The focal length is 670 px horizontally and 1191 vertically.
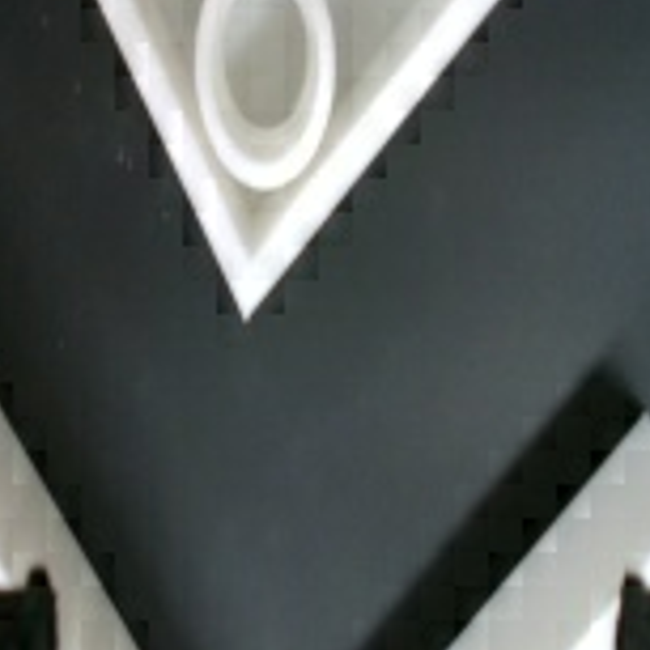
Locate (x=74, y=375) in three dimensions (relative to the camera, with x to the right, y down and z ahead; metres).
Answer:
(-0.072, 0.008, 0.191)

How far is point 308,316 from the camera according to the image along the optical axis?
0.194 m

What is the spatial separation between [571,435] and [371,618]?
0.226 ft

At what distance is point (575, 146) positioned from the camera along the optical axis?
0.631 feet

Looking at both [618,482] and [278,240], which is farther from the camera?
[618,482]

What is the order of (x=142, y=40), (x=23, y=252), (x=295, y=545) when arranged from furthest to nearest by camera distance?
(x=295, y=545), (x=23, y=252), (x=142, y=40)

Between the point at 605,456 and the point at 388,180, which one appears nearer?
the point at 388,180

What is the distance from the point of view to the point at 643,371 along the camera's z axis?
0.683 ft

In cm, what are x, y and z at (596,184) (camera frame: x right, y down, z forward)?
(7.7, -2.3, 19.5)

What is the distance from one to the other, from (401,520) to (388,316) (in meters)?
0.038

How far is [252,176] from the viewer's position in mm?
157

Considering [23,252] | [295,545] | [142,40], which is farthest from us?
[295,545]

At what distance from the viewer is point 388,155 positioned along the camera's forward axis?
18.8 cm

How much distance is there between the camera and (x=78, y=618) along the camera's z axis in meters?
0.181

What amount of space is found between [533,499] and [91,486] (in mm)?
134

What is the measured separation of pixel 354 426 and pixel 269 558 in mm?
35

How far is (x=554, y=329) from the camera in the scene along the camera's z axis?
0.202 meters

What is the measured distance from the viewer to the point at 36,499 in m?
0.180

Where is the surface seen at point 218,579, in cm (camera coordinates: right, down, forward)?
(-3.3, 4.4, 20.6)

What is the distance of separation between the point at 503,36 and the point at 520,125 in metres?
0.015

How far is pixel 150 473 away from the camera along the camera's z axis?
198 millimetres

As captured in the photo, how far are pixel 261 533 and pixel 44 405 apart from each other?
67mm
